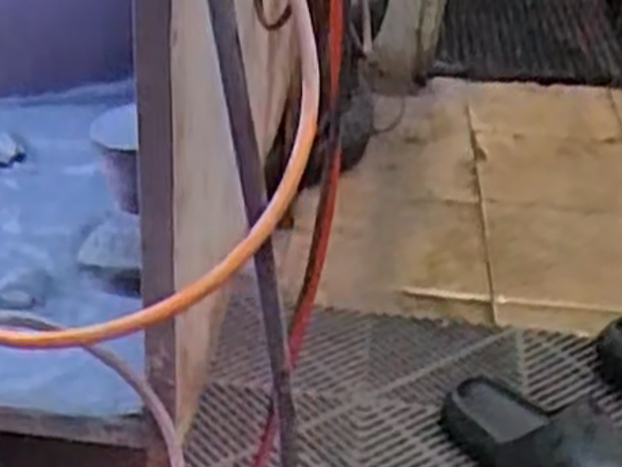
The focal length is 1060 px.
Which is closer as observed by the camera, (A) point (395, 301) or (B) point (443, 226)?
(A) point (395, 301)

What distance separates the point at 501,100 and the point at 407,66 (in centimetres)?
21.2

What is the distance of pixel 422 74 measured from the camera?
6.744 ft

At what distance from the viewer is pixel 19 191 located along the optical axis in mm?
1021

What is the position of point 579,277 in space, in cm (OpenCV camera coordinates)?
(37.8, 6.2, 152.4)

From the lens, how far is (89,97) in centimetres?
122.8

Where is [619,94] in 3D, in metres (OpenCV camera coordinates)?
(0.585, -0.263, 2.059)

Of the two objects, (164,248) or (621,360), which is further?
(621,360)

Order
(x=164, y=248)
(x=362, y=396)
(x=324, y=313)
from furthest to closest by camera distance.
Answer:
(x=324, y=313) → (x=362, y=396) → (x=164, y=248)

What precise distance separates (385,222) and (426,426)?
1.663ft

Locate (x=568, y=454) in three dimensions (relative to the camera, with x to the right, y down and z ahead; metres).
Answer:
(0.268, 0.230, 1.120)

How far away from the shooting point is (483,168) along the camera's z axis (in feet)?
6.013

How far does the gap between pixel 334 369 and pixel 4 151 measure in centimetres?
48.1

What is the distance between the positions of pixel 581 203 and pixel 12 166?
97.6cm

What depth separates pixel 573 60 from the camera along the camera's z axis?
2.214 meters

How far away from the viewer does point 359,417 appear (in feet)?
4.042

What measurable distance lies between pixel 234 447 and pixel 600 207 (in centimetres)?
79.0

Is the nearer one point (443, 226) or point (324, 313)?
point (324, 313)

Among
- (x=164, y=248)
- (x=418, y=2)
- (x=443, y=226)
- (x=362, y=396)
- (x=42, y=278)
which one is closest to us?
(x=164, y=248)

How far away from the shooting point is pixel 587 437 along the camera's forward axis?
1.126 meters

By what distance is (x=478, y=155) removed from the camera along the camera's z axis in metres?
1.861

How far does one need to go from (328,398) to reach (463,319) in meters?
0.252

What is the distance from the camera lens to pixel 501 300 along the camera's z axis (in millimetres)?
1481
